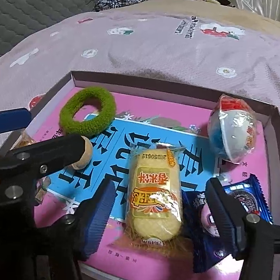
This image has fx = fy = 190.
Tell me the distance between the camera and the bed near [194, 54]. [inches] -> 13 inches
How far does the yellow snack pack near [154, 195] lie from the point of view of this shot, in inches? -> 5 inches
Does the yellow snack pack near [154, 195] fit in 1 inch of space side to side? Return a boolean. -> false
